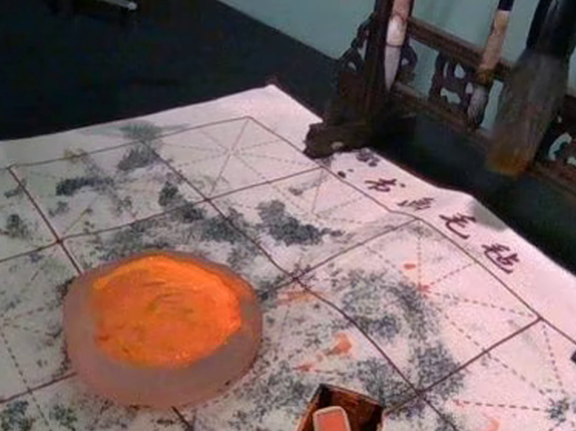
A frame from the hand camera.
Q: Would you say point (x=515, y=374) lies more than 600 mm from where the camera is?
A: No.
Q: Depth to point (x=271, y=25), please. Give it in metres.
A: 0.737
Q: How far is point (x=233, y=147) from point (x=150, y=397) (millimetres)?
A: 254
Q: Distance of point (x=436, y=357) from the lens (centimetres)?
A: 29.6
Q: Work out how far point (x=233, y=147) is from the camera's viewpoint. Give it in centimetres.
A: 47.6
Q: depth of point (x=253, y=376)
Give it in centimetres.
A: 27.9
